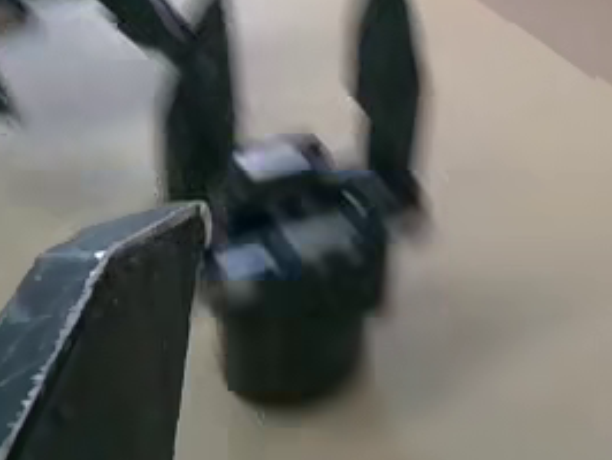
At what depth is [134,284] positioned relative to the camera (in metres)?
0.086

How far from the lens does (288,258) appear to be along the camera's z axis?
253 mm

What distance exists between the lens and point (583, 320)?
0.308 m

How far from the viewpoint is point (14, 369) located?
0.232ft

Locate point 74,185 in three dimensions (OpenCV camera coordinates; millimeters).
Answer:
(-86, -18, 367)

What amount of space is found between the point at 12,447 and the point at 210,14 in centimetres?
20.6

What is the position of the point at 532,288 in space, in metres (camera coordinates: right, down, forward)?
(0.082, 0.021, 0.321)

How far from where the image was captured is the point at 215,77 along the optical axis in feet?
0.854

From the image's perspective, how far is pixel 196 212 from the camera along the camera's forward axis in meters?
0.108

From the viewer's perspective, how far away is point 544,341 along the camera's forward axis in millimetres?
300

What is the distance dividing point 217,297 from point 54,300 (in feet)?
0.621

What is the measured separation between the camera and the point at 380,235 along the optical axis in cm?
25.6

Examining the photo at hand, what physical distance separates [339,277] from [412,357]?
57 millimetres

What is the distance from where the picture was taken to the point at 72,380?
0.236ft

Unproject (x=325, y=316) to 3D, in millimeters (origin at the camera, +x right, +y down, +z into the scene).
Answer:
(7, 24, 263)
